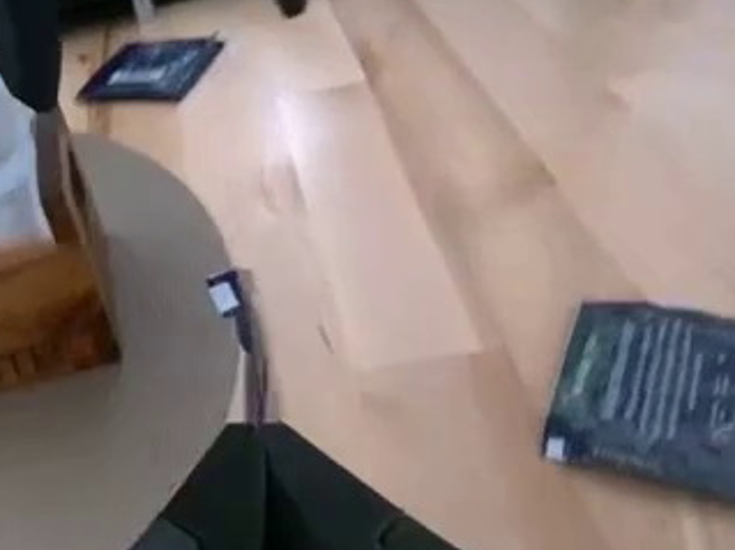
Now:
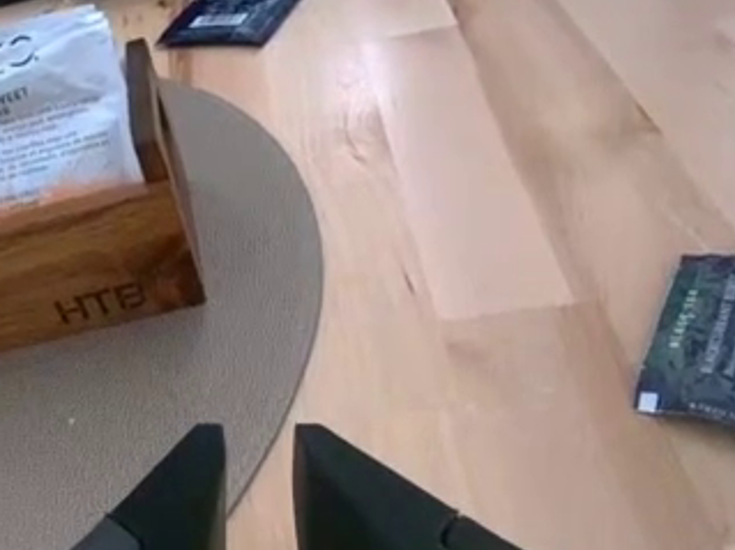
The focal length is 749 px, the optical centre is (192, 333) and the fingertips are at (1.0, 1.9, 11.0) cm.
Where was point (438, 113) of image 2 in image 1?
[350, 166]
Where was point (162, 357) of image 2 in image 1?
[78, 418]
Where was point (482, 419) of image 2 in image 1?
[399, 471]
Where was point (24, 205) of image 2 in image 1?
out of view
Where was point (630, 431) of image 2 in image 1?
[539, 479]
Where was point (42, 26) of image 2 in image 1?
out of view
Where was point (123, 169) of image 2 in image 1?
[32, 229]
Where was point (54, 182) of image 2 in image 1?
out of view
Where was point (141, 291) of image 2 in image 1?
[54, 351]
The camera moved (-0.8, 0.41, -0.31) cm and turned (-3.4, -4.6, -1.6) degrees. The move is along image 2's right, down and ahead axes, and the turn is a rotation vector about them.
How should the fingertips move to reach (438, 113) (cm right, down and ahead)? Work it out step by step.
Match in image 1: (350, 166)
Lens distortion: small, but the shift is too small to rely on once the turn is undone
Depth by eye ≈ 30.2 cm
Right of the camera = (x - centre x) × depth / focal length = (438 - 192) × 30.2 / 749 = 9.9 cm
Down from the camera = (y - centre y) × depth / focal length = (113 - 333) × 30.2 / 749 = -8.9 cm
From the fingertips = (right, down, depth) - fingertips = (9.9, -8.9, 30.2) - (1.0, 1.9, 11.0) = (8.9, -10.8, 19.2) cm
Would closing now pinch that exact spot? no
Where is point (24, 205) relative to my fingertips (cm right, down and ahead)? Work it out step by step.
Match in image 1: out of view, so can't triangulate
Depth by eye ≈ 24.2 cm
Right of the camera = (x - centre x) × depth / focal length = (24 - 192) × 24.2 / 749 = -5.4 cm
Down from the camera = (y - centre y) × depth / focal length = (205 - 333) × 24.2 / 749 = -4.1 cm
From the fingertips = (right, down, depth) - fingertips = (-5.4, -4.1, 24.2) - (1.0, 1.9, 11.0) = (-6.4, -6.0, 13.2) cm
Would closing now pinch that exact spot? no
